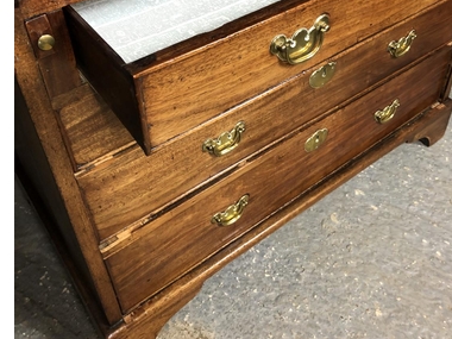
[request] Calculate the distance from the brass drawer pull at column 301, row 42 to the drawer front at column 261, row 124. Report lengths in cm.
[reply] 25.1 cm
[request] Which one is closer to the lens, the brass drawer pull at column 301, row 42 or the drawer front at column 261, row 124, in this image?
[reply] the brass drawer pull
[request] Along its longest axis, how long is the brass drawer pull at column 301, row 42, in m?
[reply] 0.092 m
